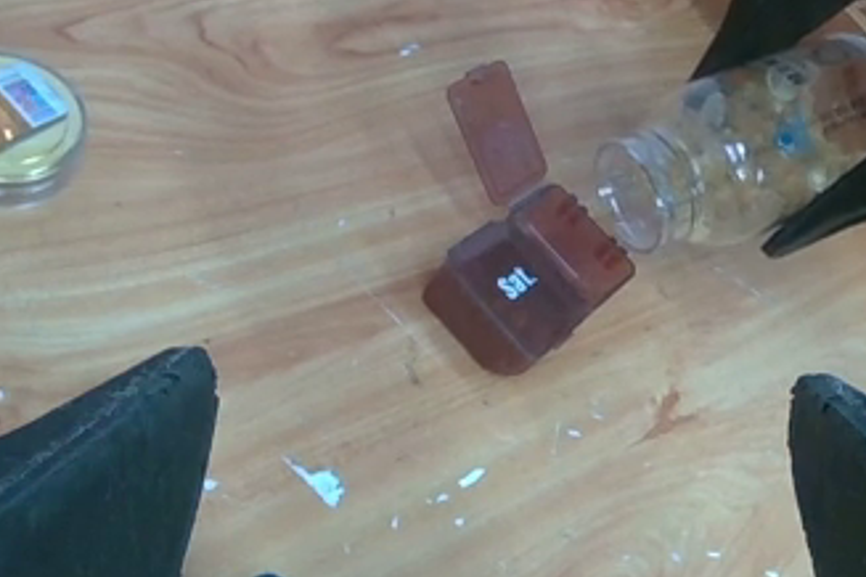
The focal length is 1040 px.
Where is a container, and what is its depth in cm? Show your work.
Position in the image: (756, 136)
Opposite edges: (704, 79), (798, 207)
Size in the image = √((798 - 704)² + (207 - 79)²) = 159 px
Real size ≈ 4.6 cm
Distance = focal length × real size / size in the image = 1040 × 4.6 / 159 = 30.1 cm
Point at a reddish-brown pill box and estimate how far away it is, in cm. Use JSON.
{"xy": [525, 276], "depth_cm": 29.3}
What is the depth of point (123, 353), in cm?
25.2
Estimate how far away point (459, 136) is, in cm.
34.3
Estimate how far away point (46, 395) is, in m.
0.239
